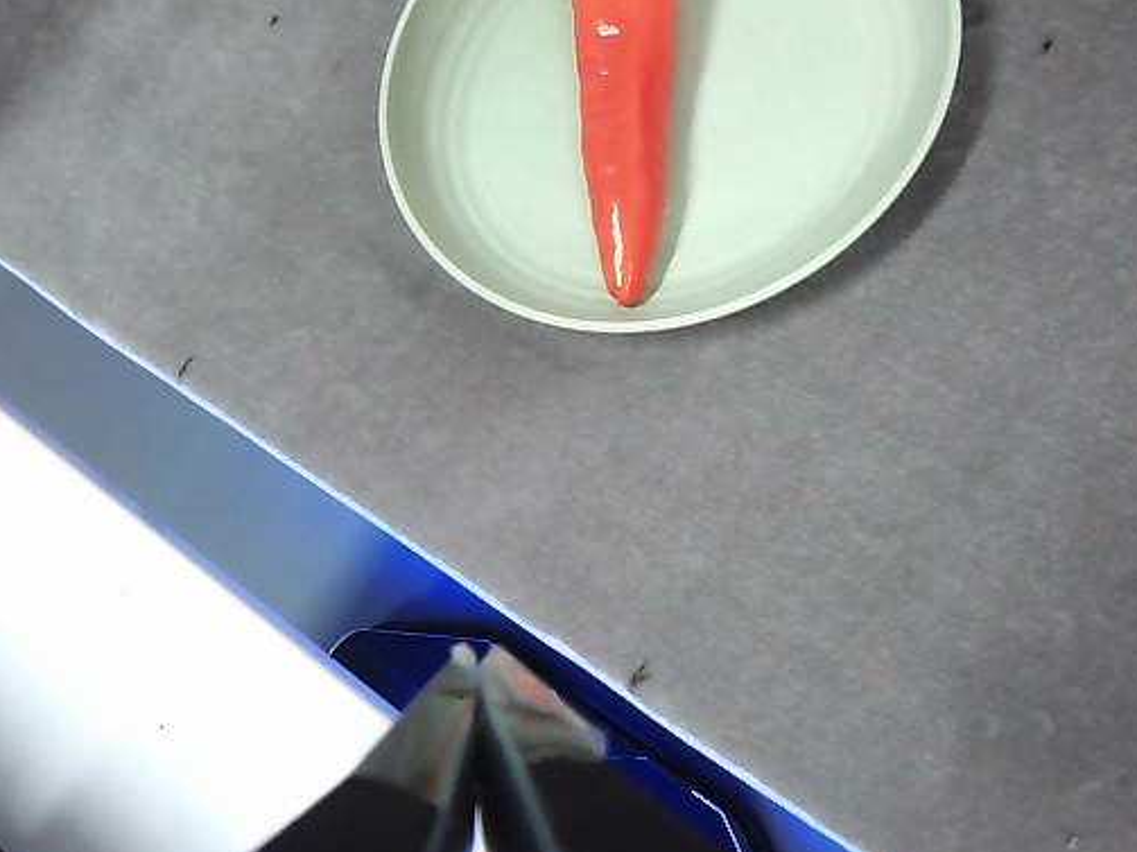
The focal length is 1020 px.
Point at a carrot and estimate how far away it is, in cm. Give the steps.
Pixel: (627, 105)
Edges: (579, 126), (672, 126)
Apparent span = 672 - 579 = 93 px
Real span ~ 3.3 cm
Depth = focal length * real span / apparent span = 1020 * 3.3 / 93 = 36.2 cm
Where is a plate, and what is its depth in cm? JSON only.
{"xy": [805, 148], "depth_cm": 35.1}
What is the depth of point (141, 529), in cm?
39.8
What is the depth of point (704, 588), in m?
0.329
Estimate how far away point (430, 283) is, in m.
0.387
